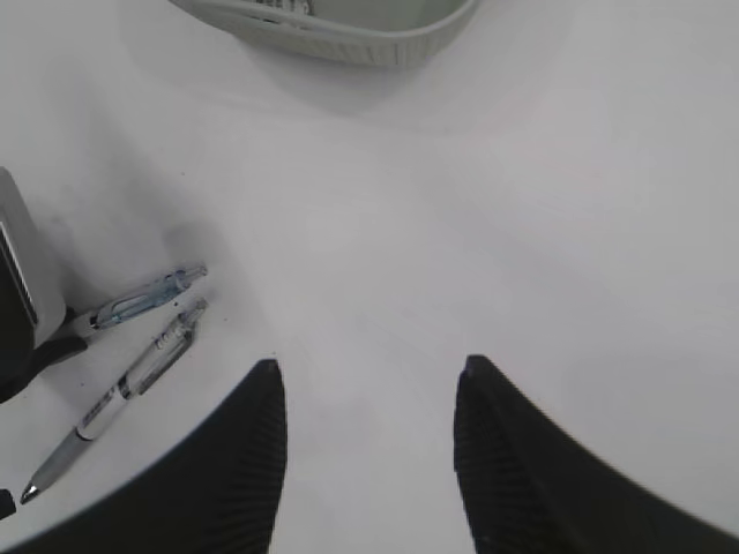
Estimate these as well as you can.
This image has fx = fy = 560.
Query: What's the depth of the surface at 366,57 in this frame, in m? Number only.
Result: 0.240
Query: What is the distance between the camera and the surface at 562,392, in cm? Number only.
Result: 29.3
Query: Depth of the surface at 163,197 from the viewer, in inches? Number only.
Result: 11.9
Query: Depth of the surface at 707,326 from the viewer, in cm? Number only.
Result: 28.5
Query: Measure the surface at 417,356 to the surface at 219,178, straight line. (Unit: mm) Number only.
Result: 140
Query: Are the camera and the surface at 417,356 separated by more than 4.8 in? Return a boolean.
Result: True
